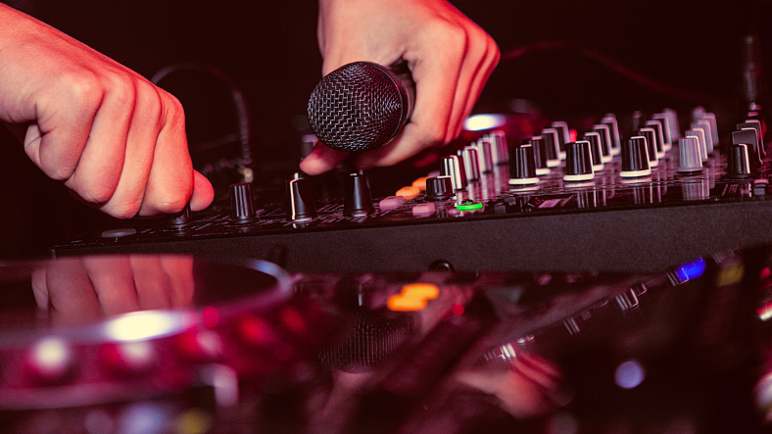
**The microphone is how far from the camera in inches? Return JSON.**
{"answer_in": 20.3}

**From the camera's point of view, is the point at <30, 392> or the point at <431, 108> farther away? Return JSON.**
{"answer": "point at <431, 108>"}

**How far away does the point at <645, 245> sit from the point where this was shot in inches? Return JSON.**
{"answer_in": 17.0}

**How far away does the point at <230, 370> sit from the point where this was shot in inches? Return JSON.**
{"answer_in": 12.3}

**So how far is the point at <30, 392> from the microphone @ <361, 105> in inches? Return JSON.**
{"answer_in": 9.9}

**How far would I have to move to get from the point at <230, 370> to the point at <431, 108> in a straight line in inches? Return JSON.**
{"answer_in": 11.5}

